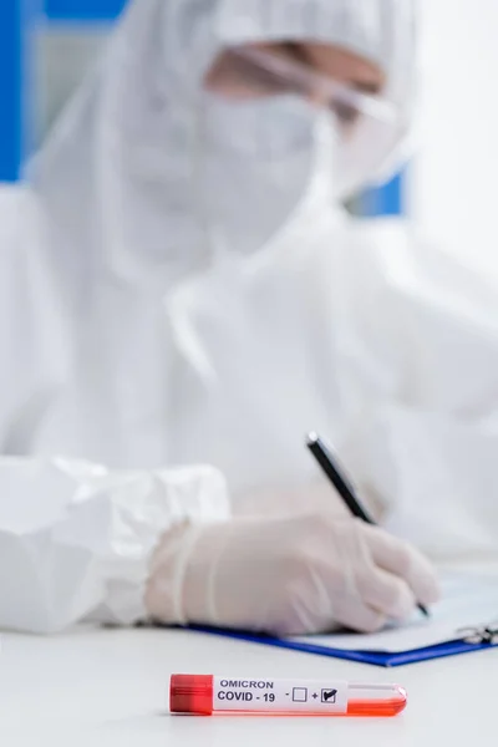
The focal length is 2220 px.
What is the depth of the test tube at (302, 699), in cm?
84.4
